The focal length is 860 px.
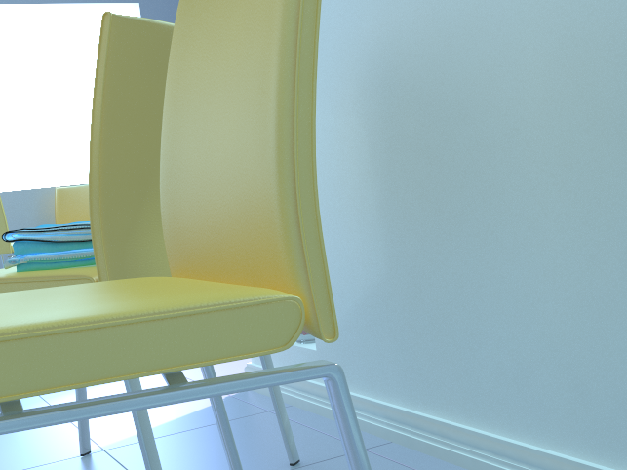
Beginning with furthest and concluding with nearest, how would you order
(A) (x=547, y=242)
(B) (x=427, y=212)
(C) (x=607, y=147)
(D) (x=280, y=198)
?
(B) (x=427, y=212) → (A) (x=547, y=242) → (C) (x=607, y=147) → (D) (x=280, y=198)

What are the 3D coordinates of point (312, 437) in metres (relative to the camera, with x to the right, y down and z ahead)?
(0.00, 0.37, 1.58)

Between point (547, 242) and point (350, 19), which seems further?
point (350, 19)

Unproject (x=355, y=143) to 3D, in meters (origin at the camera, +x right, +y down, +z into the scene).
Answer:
(0.07, -0.16, 1.50)

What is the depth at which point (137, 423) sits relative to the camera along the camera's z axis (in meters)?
1.11

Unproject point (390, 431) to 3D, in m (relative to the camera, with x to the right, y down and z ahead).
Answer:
(0.13, 0.34, 1.50)

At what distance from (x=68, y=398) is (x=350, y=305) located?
96cm

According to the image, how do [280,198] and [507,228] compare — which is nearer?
[280,198]

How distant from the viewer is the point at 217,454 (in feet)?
5.04

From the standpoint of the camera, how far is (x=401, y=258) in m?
1.42

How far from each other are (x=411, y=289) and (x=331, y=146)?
33 centimetres

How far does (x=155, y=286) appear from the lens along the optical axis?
0.81 meters

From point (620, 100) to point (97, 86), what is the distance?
2.08 ft

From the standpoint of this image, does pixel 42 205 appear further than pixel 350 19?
Yes

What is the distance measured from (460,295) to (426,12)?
422mm

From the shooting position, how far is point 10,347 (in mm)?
533

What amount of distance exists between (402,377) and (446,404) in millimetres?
121

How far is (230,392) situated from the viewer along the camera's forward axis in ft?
1.97

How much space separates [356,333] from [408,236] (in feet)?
0.89

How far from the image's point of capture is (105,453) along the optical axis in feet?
5.33

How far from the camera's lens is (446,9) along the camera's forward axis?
4.07ft

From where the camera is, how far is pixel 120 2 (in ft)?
20.4

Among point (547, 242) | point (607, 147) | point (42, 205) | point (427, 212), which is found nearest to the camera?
point (607, 147)
